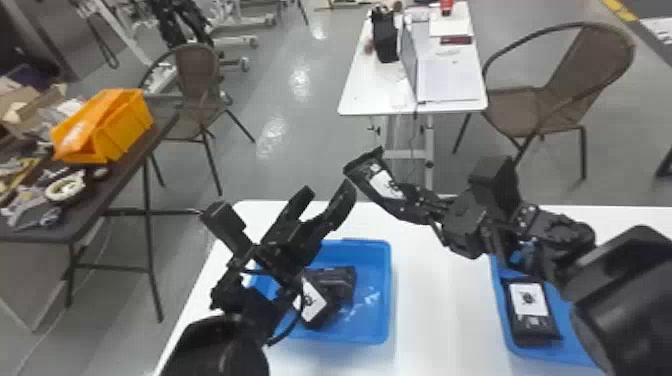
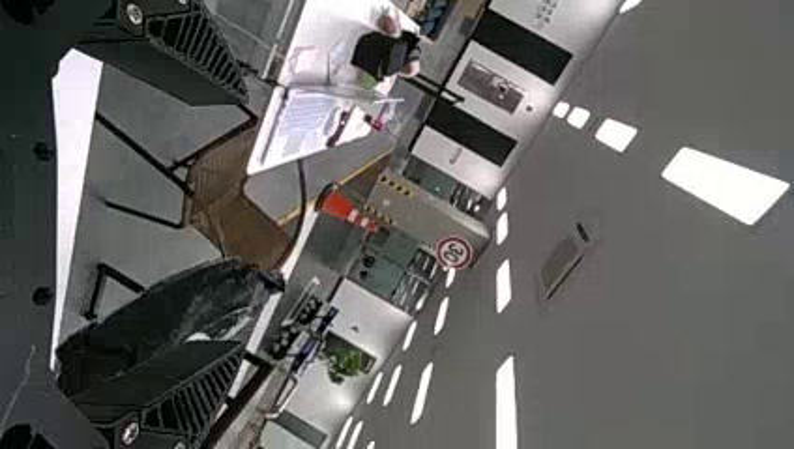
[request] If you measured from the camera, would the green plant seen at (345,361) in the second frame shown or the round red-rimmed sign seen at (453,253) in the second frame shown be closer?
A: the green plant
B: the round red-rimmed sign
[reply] B
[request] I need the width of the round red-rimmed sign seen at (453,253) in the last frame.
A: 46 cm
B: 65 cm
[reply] A
